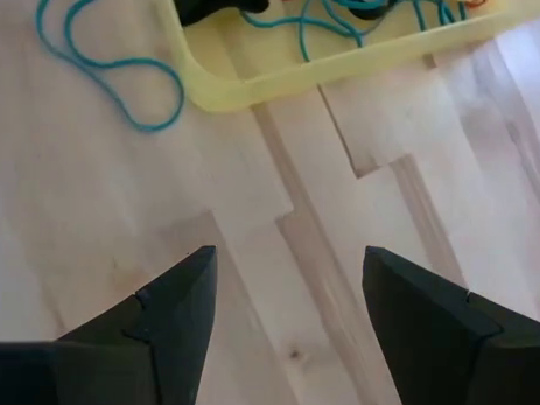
[request] Please tell me the depth of the spot at [401, 216] as seen from the camera. (Unit: meters) Reply in plain English.
[reply] Depth: 0.236m.
[request] Guess how far the spot at [491, 291] is from the lens. (Unit: meters) Reply in plain English.
[reply] Estimated at 0.252m.
[request] Which object, the spot at [463, 349] or the spot at [486, 60], has more distance to the camera? Reply in plain English.
[reply] the spot at [486, 60]
